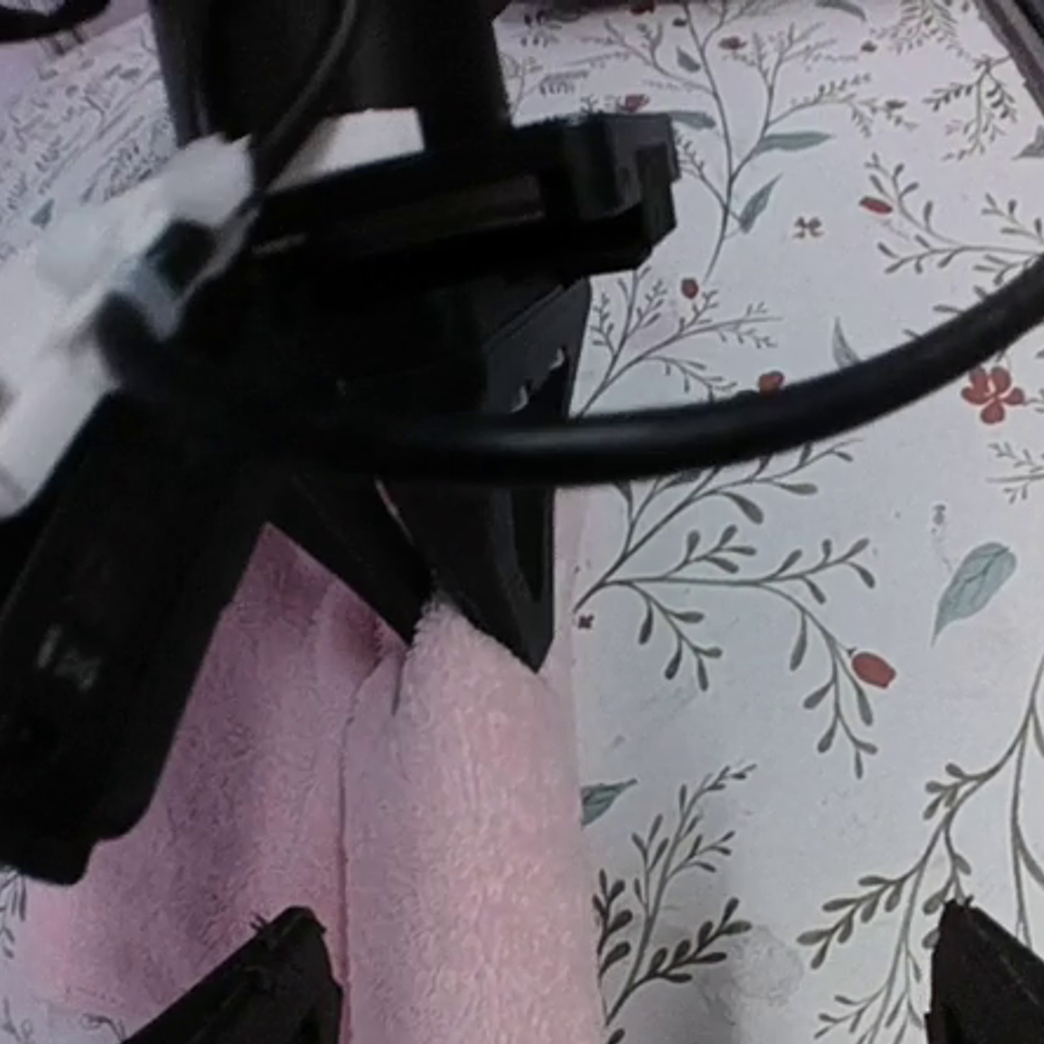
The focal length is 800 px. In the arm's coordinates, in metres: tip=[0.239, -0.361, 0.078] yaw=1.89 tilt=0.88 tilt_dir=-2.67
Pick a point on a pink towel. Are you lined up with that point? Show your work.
Pink towel: at (426, 810)
Spot straight below the gripper: (695, 929)
Offset right in the image ≈ -0.041 m
Offset up in the image ≈ 0.023 m
Image right, in the arm's axes = (cos(yaw), sin(yaw)) = (cos(1.89), sin(1.89)) = (-0.314, 0.949)
Image up, in the arm's axes = (-sin(yaw), cos(yaw)) = (-0.949, -0.314)
Move = offset right × image right + offset up × image up = -0.041 × (-0.314, 0.949) + 0.023 × (-0.949, -0.314) = (-0.009, -0.046) m
Goal = tip + move = (0.239, -0.361) + (-0.009, -0.046) = (0.230, -0.407) m
Length of the move = √((-0.009)² + (-0.046)²) = 0.047 m
Lined up (within 0.02 m)? 0.047 ≥ 0.02, so no
